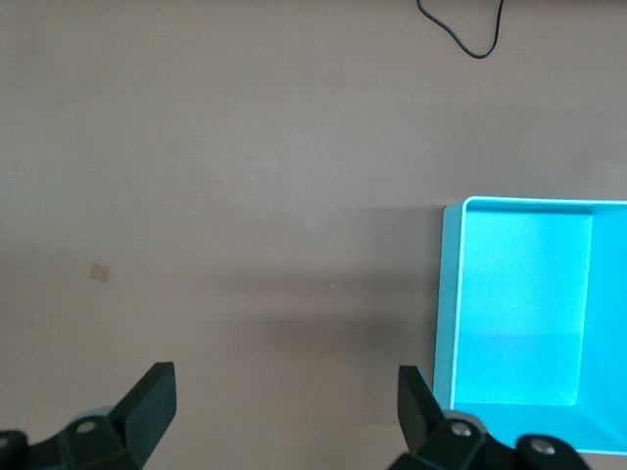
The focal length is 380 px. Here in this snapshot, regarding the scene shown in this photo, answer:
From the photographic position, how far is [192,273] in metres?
0.573

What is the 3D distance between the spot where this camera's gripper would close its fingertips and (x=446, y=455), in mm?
82

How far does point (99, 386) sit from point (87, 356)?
5.0cm

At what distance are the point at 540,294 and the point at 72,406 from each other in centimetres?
74.4

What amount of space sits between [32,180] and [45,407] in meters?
0.355

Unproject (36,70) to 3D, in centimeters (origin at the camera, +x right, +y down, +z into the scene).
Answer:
(-41.3, -24.7, 55.6)

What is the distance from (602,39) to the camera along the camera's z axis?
54.2 cm

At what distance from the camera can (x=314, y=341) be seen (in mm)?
577

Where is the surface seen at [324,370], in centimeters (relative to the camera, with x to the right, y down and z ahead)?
(1.3, 20.6, 58.0)

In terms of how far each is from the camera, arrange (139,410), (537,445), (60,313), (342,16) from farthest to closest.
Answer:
(60,313) > (342,16) > (139,410) > (537,445)

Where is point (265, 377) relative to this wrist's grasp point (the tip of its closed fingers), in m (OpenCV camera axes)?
(-0.068, 0.157, 0.418)

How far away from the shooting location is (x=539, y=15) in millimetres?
541

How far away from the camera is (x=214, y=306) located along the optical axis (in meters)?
0.576

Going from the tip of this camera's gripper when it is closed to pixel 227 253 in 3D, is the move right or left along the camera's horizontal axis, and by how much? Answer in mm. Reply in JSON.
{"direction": "left", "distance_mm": 122}

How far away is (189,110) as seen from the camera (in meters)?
0.557

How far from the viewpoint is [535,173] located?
556mm

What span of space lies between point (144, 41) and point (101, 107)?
11.6 cm

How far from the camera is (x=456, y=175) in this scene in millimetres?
558

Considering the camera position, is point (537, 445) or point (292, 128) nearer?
point (537, 445)

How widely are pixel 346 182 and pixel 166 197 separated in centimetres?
27.0

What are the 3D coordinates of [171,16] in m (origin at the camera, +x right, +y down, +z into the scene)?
(-0.210, -0.322, 0.548)

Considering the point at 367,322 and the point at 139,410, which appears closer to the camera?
the point at 139,410

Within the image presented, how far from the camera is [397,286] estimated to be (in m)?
0.570

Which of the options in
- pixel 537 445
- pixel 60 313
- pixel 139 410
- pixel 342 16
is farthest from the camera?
pixel 60 313

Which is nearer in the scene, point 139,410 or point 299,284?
point 139,410

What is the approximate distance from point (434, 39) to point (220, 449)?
0.701 m

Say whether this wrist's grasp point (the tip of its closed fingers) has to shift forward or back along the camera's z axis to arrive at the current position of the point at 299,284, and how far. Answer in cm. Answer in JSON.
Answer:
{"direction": "forward", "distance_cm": 40.8}
